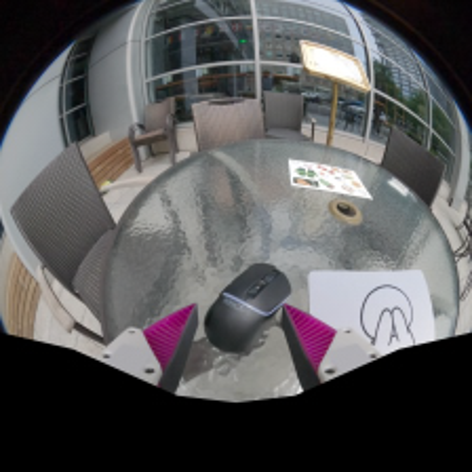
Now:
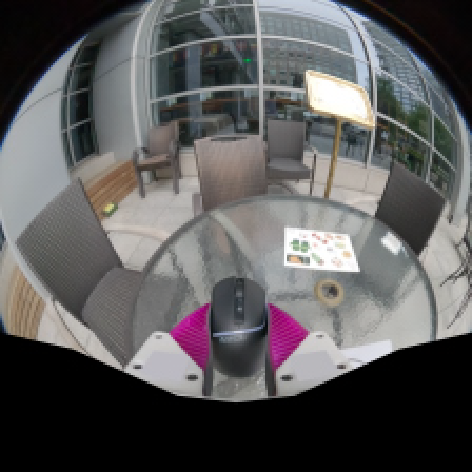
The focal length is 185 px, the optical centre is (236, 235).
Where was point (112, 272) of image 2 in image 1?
[106, 235]
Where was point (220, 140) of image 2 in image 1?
[217, 103]
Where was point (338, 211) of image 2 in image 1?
[341, 155]
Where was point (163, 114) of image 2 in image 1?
[158, 93]
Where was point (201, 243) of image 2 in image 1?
[199, 172]
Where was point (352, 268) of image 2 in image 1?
[365, 195]
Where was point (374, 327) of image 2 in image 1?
[401, 253]
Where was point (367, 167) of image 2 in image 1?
[366, 141]
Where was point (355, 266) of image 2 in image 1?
[366, 194]
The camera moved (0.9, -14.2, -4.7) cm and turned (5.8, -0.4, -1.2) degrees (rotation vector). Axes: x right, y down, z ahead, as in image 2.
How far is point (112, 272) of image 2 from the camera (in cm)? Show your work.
Same point in image 1: (106, 235)
Lens distortion: too large to triangulate
Depth by eye ≈ 85.9 cm
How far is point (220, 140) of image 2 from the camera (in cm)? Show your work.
Same point in image 1: (217, 103)
Lens distortion: too large to triangulate
Depth by eye ≈ 120.2 cm
